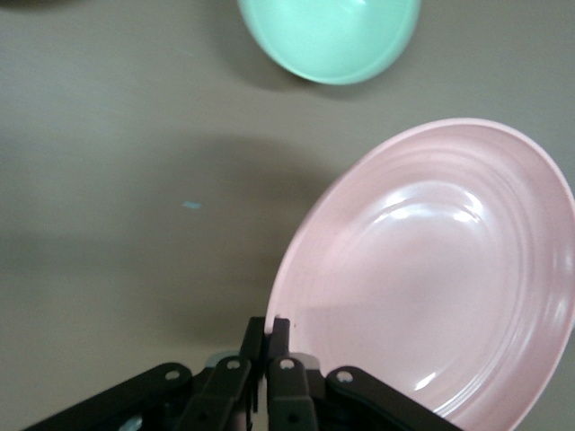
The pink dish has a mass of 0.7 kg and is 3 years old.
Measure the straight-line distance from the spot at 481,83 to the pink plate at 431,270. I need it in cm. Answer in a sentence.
My estimate is 25.1 cm.
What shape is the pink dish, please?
Round, like a disc
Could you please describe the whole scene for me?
A gripper with dark fingers is at the rim of a glossy pink plate on a plain greyish surface. A mint-green dish, possibly a bowl, is partly visible at the top edge. Soft shadows fall across the surface.
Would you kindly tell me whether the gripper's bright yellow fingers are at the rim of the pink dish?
The fingers at the rim of the pink dish are actually black, not yellow.
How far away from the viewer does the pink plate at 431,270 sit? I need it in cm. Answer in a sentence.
It's 18.9 cm away.
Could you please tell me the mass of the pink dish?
The pink dish has a mass of 0.7 kg.
